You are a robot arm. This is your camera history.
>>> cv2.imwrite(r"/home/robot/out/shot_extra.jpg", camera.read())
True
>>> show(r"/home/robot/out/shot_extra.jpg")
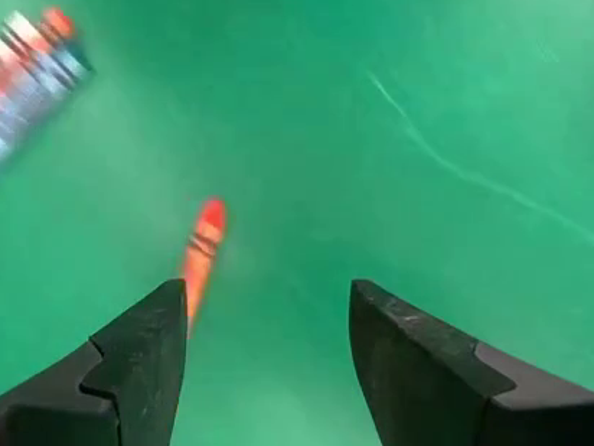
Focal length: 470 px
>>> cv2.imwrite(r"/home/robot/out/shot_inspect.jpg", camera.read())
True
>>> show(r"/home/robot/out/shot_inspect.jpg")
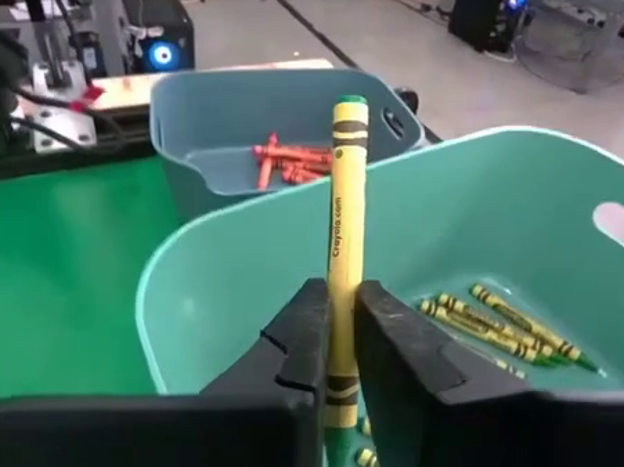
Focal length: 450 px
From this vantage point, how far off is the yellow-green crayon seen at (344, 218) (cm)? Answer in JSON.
{"result_cm": 10.2}
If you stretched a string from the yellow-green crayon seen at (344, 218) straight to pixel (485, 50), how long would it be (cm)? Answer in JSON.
{"result_cm": 342.3}
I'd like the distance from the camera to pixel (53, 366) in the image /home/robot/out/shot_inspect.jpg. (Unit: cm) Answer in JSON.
{"result_cm": 26.0}
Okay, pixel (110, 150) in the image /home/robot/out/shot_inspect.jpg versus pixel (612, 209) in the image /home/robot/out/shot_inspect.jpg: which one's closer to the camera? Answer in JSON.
{"result": "pixel (612, 209) in the image /home/robot/out/shot_inspect.jpg"}
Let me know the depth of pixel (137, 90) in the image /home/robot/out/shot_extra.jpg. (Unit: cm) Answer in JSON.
{"result_cm": 18.8}
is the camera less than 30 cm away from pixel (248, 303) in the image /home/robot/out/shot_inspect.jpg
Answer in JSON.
{"result": true}
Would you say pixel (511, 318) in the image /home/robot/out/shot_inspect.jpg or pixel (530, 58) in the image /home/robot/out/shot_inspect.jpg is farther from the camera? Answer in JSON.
{"result": "pixel (530, 58) in the image /home/robot/out/shot_inspect.jpg"}
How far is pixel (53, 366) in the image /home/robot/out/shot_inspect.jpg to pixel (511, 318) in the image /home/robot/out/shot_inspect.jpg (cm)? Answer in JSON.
{"result_cm": 29.1}
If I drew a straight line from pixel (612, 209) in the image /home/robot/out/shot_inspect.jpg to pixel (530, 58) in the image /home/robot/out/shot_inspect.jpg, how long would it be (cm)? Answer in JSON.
{"result_cm": 320.2}
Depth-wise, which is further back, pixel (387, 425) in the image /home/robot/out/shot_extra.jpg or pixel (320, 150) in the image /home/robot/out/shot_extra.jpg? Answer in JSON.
{"result": "pixel (320, 150) in the image /home/robot/out/shot_extra.jpg"}
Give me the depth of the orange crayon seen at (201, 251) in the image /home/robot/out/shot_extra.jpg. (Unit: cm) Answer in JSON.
{"result_cm": 18.1}
